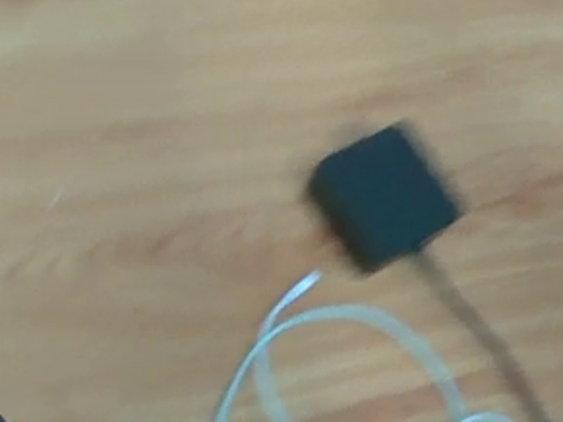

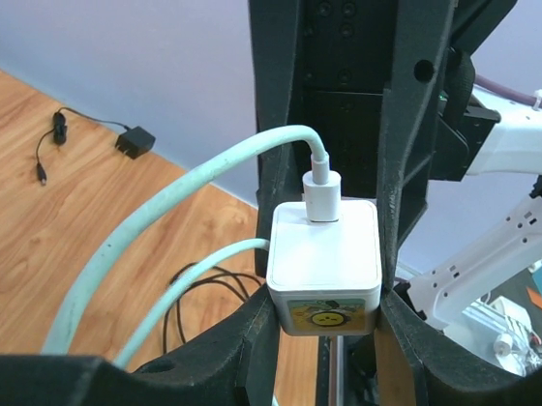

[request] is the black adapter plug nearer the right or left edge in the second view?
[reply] left
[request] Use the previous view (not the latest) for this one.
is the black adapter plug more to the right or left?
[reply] right
